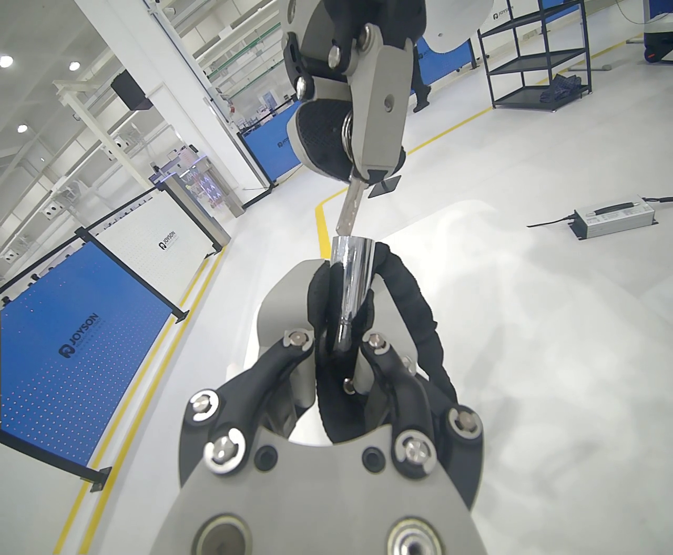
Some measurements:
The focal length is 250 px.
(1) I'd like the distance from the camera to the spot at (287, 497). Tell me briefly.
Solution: Relative to the camera, the spot at (287, 497) sits at a depth of 0.053 m.
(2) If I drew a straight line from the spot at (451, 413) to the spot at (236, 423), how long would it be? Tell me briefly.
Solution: The distance from the spot at (451, 413) to the spot at (236, 423) is 0.060 m.
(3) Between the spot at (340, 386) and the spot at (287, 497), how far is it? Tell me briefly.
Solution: The estimated distance from the spot at (340, 386) to the spot at (287, 497) is 0.055 m.
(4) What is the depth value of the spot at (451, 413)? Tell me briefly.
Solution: The range from the camera to the spot at (451, 413) is 0.071 m.
